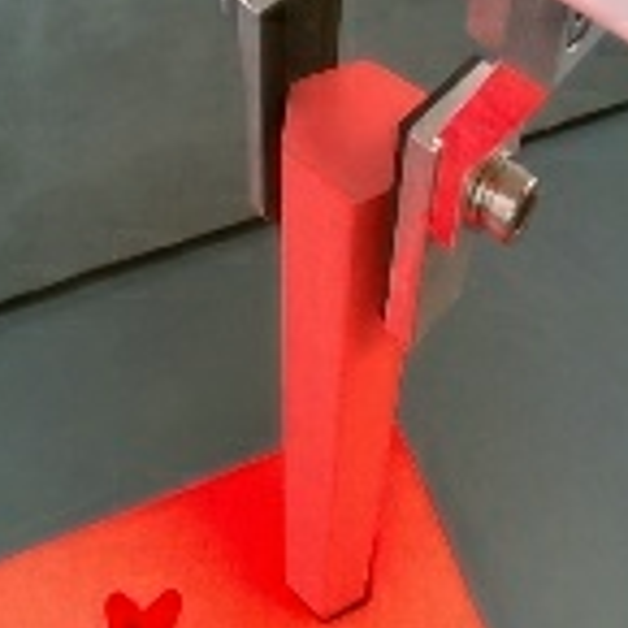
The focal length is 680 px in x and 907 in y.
upright rod visible? (yes/no)
Yes
